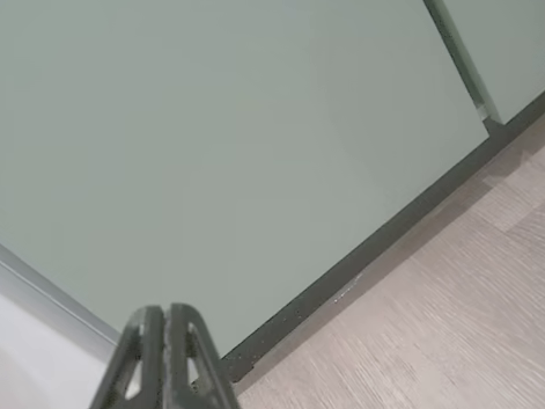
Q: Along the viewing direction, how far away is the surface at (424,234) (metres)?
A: 0.743
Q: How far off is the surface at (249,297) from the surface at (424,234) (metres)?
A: 0.247
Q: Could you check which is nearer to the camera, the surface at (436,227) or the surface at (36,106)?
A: surface at (36,106)
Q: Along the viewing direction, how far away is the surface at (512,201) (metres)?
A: 0.709
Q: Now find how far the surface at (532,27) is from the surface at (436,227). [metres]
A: 0.237
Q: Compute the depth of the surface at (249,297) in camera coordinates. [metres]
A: 0.625
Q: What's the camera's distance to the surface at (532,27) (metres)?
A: 0.624
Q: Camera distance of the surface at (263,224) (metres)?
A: 0.591
